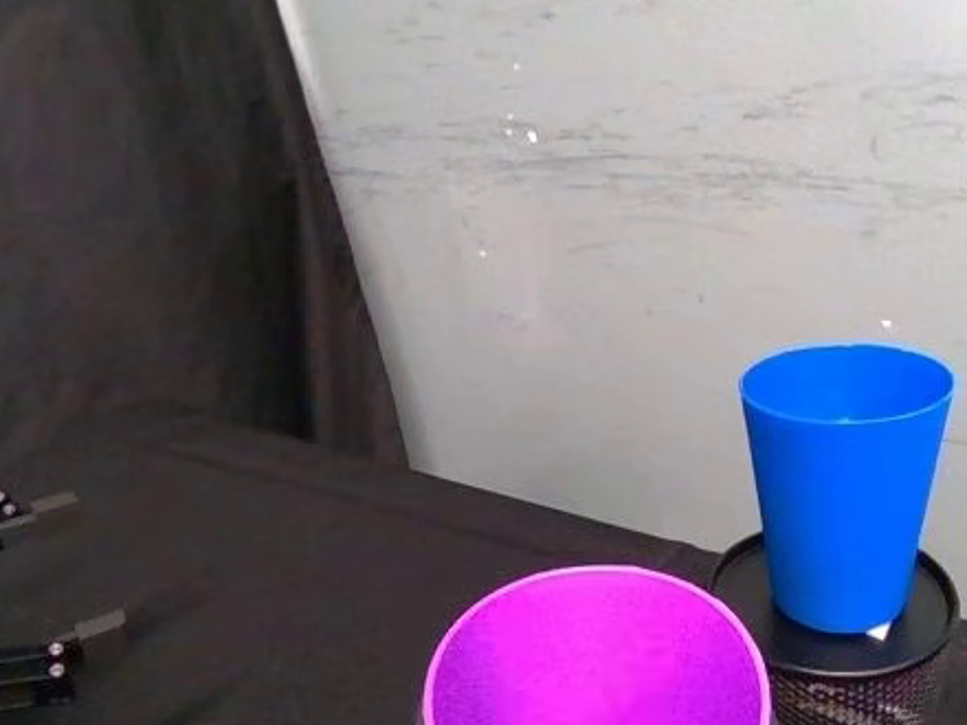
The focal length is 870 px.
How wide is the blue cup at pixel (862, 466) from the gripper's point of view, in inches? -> 2.0
